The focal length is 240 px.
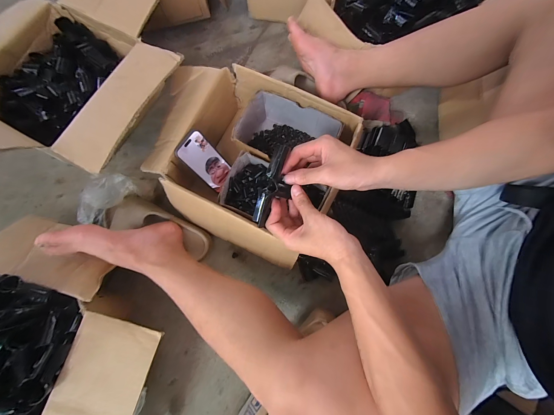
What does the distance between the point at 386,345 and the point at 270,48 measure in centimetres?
77.4

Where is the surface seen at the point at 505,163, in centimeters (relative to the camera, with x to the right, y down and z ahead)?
(29.8, -5.7, 31.8)

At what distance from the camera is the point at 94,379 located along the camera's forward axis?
0.389 meters

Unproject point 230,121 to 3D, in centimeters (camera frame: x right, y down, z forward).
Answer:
(-11.8, -22.2, 62.5)

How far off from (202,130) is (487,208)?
57.6 cm

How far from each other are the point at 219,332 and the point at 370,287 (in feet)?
0.776

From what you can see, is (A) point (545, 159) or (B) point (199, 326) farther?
(B) point (199, 326)

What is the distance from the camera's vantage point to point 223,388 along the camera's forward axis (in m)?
0.495

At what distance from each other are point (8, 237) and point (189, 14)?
0.724 meters

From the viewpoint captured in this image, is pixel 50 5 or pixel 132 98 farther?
pixel 50 5

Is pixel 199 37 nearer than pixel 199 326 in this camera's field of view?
No

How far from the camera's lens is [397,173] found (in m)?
0.330

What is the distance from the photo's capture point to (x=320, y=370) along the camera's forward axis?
311mm

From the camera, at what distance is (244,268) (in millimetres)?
554

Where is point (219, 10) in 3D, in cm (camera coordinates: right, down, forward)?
(-17.4, -60.2, 74.3)

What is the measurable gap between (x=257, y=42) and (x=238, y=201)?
53.3 centimetres

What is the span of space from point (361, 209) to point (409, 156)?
0.222 metres

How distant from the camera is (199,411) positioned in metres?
0.488

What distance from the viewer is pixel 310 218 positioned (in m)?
0.337

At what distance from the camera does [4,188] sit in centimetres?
62.2

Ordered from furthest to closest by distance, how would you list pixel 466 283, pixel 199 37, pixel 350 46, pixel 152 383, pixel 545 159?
pixel 199 37 → pixel 350 46 → pixel 152 383 → pixel 466 283 → pixel 545 159

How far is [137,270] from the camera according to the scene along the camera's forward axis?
45.6 centimetres

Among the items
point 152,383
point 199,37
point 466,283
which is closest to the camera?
point 466,283
